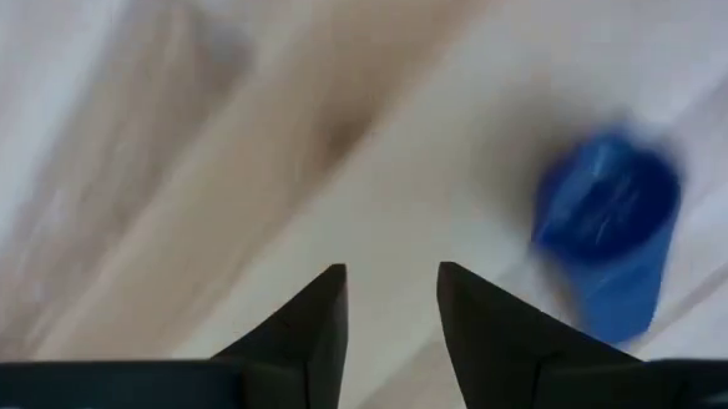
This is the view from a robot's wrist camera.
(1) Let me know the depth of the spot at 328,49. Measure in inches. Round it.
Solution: Roughly 5 inches.
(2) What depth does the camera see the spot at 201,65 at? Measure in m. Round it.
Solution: The spot at 201,65 sits about 0.12 metres away.
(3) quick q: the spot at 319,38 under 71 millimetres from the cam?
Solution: No
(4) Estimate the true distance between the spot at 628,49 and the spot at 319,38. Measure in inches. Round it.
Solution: Close to 4 inches.
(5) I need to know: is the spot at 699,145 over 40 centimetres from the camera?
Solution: No
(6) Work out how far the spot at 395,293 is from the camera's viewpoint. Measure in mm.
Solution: 172 millimetres or so.
